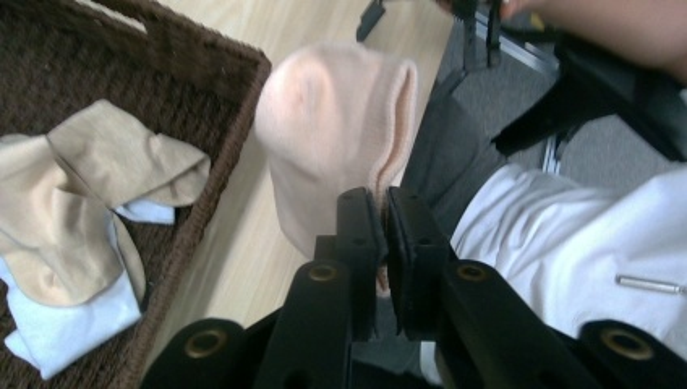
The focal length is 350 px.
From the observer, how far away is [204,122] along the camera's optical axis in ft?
1.107

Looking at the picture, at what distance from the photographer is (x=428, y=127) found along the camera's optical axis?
49.6cm

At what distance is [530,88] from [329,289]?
154.0cm

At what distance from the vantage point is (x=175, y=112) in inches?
13.02

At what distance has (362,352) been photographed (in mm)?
472

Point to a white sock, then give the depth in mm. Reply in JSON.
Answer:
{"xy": [65, 333], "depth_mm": 269}

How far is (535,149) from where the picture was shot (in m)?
1.357

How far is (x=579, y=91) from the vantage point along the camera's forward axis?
0.478 metres

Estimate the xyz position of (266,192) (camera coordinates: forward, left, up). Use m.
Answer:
(0.357, 0.078, 0.003)

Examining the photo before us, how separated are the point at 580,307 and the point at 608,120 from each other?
1.467 metres

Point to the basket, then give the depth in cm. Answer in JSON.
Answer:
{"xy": [235, 128], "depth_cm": 23.8}

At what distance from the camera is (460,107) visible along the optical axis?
52.6 centimetres

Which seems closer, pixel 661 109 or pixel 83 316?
pixel 83 316

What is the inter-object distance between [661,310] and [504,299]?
16.17 inches

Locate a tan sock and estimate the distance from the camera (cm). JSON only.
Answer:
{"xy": [98, 201], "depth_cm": 28.6}

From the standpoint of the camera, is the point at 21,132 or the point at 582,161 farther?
the point at 582,161

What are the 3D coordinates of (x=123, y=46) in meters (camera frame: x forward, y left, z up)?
(0.299, 0.188, 0.127)

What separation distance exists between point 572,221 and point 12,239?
52.9cm

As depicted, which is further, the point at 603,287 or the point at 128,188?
the point at 603,287

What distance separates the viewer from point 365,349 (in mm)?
470
